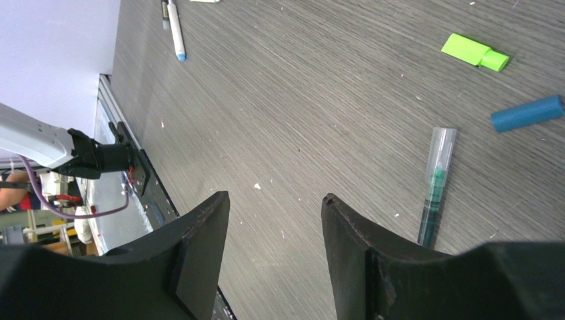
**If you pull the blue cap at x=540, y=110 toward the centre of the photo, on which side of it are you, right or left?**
left

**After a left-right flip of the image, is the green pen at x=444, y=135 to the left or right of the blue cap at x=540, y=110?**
right

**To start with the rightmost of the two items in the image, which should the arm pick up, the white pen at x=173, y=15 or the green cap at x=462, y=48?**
the green cap

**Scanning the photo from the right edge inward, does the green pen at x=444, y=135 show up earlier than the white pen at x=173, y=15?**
yes

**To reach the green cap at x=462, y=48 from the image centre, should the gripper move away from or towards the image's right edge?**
towards

